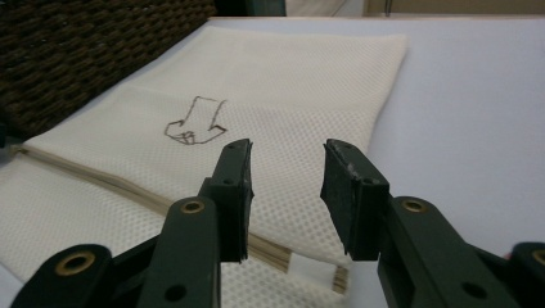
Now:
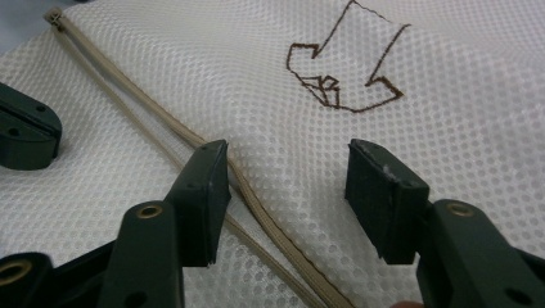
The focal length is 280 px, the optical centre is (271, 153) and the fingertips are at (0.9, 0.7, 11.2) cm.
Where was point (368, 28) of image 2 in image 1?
[206, 106]
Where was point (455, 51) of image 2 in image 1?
[251, 106]
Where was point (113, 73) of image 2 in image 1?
[60, 161]
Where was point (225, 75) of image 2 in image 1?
[134, 149]
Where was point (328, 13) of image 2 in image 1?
[186, 105]
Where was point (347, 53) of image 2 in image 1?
[198, 119]
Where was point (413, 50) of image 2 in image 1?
[228, 110]
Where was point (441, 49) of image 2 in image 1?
[243, 106]
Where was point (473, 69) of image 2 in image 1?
[261, 111]
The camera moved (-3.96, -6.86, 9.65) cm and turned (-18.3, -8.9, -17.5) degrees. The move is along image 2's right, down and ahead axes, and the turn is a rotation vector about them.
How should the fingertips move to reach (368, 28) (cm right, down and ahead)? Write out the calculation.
In image 1: (206, 106)
Lens distortion: small
Without the rotation = (206, 106) rotated by (18.3, 8.9, 17.5) degrees = (278, -5)
Disparity in x = 278 − 368 = -90 px
Pixels from centre = 278 − 271 = 7 px
Depth = (focal length × move right − pixels from centre × move ahead) / disparity = (280 × (-3.96) − 7 × 9.65) / (-90) = (-1108.8 − 67.55) / (-90) = -1176.35 / (-90) = 13.1 cm
Right of the camera = (x − centre x) × depth / focal length = (368 − 271) × 13.1 / 280 = 4.5 cm
Down from the camera = (y − centre y) × depth / focal length = (28 − 153) × 13.1 / 280 = -5.8 cm
From the fingertips = (right, down, depth) − fingertips = (4.5, -5.8, 13.1) − (0.9, 0.7, 11.2) = (3.6, -6.5, 1.9) cm
Would the fingertips close on that exact spot? no
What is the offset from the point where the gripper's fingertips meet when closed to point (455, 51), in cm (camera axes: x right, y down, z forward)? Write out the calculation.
In image 1: (251, 106)
Lens distortion: small
Without the rotation = (251, 106) rotated by (18.3, 8.9, 17.5) degrees = (326, 9)
Disparity in x = 326 − 455 = -129 px
Pixels from centre = 326 − 271 = 55 px
Depth = (focal length × move right − pixels from centre × move ahead) / disparity = (280 × (-3.96) − 55 × 9.65) / (-129) = (-1108.8 − 530.75) / (-129) = -1639.55 / (-129) = 12.7 cm
Right of the camera = (x − centre x) × depth / focal length = (455 − 271) × 12.7 / 280 = 8.3 cm
Down from the camera = (y − centre y) × depth / focal length = (51 − 153) × 12.7 / 280 = -4.6 cm
From the fingertips = (right, down, depth) − fingertips = (8.3, -4.6, 12.7) − (0.9, 0.7, 11.2) = (7.4, -5.3, 1.5) cm
Would the fingertips close on that exact spot? no
